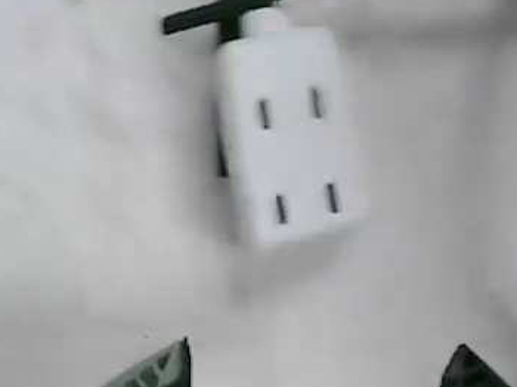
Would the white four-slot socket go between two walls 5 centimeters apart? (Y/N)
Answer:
Y
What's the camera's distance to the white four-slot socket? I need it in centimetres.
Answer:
16.7
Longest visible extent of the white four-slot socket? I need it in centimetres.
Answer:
5.3
